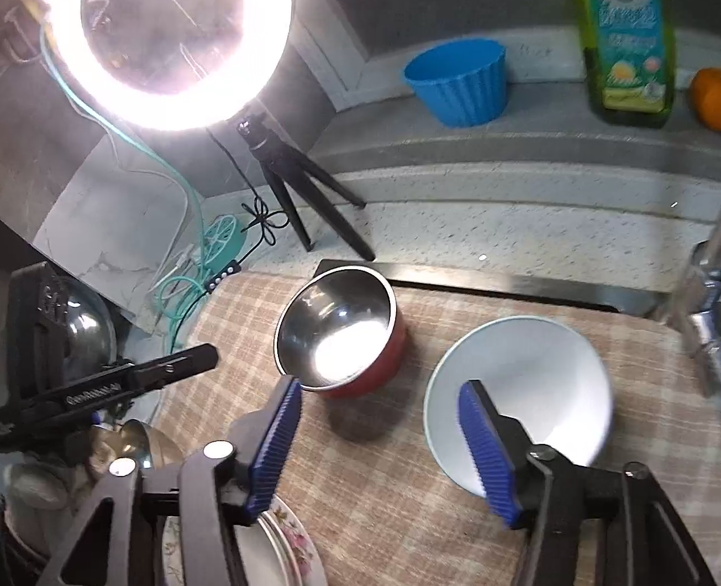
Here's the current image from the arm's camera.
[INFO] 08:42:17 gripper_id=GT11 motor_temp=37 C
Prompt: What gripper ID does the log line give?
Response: GT11

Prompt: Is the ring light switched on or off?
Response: Switched on

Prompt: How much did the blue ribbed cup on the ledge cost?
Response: I can't tell its price from the photo.

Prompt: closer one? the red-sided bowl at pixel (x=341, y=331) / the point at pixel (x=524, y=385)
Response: The point at pixel (x=524, y=385)

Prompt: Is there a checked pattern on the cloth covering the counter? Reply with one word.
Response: Yes

